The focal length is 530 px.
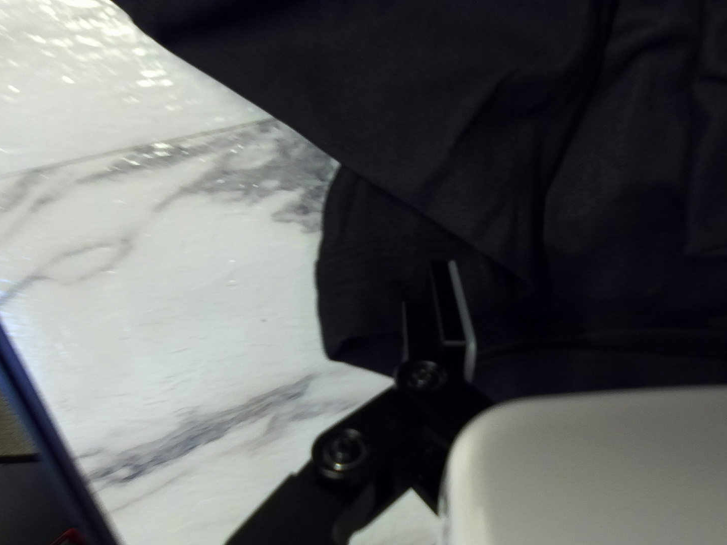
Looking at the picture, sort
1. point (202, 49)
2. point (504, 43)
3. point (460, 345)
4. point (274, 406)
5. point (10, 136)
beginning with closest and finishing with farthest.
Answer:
point (460, 345), point (504, 43), point (202, 49), point (10, 136), point (274, 406)

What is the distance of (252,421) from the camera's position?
0.891 feet

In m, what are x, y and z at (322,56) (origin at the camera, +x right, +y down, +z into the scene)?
(-0.014, -0.076, 0.187)

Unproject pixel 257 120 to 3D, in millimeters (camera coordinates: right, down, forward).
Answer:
(-42, -60, 212)

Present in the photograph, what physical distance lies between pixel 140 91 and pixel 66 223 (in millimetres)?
69

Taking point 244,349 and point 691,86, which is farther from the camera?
point 244,349

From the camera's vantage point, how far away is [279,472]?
0.284m

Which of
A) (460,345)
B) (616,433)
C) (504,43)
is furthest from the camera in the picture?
(504,43)

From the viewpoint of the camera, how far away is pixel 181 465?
286 millimetres

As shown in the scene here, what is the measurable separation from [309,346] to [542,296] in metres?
0.108

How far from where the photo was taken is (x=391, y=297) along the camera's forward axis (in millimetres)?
189

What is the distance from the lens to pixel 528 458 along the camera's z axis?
6.8 centimetres

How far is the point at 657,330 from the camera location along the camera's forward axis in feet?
0.722

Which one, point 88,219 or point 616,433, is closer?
point 616,433

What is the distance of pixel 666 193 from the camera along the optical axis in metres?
0.191

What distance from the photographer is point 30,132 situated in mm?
220

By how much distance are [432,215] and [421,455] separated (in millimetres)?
100

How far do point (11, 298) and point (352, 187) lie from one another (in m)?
0.174

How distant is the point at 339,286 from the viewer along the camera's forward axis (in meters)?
0.191

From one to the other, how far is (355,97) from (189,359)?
15.0 cm

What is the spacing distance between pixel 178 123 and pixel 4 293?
120 millimetres

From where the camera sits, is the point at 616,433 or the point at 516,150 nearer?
the point at 616,433

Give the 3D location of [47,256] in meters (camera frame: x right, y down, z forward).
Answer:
(-0.140, -0.007, 0.242)
